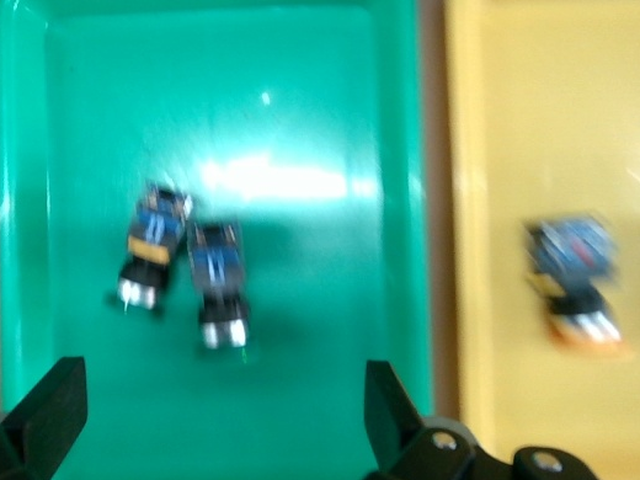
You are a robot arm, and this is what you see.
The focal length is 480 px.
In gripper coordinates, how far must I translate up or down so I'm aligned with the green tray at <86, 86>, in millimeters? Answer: up 115 mm
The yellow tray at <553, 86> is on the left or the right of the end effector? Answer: right
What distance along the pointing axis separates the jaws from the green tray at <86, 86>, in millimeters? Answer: approx. 157 mm
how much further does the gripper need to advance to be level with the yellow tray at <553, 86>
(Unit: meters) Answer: approx. 0.151 m
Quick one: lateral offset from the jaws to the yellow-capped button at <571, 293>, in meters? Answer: right 0.196 m
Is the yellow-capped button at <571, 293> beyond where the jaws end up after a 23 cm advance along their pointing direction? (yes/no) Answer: no
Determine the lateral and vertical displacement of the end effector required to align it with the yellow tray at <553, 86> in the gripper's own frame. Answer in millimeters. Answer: right 199 mm and up 115 mm
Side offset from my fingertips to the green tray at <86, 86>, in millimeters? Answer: left 100 mm
